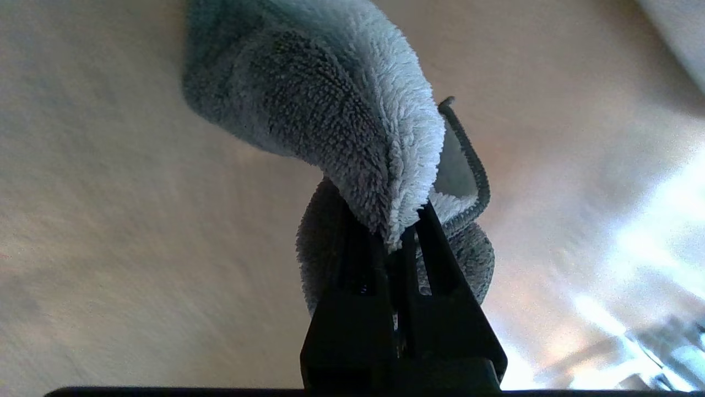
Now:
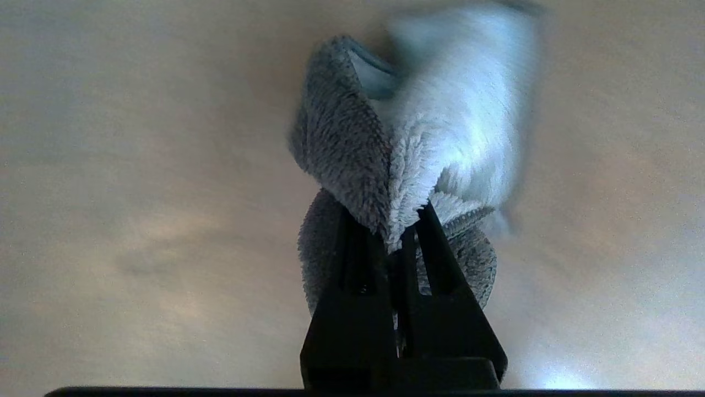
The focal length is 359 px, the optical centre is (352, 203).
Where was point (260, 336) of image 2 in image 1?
[156, 340]
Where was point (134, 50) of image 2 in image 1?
out of view
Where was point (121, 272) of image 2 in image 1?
out of view
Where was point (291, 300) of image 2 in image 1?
[183, 302]
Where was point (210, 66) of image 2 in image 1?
[61, 100]
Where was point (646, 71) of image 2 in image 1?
[454, 87]
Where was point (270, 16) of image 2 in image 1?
[122, 52]
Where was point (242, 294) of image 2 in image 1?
[131, 306]
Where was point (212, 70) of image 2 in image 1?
[65, 104]
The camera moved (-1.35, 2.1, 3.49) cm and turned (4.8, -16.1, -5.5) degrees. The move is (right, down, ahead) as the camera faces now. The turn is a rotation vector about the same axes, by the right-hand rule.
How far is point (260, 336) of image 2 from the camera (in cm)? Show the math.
Same point in image 1: (156, 340)
Lens distortion: small
With the camera's turn undone = (156, 340) rotated by (-4.8, 16.1, 5.5) degrees = (256, 345)
Disparity in y = 345 − 336 = 9 px, too small to triangulate
Depth by eye ≈ 26.7 cm
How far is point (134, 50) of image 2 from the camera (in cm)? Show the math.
Same point in image 1: out of view, so can't triangulate
Depth by eye ≈ 16.2 cm
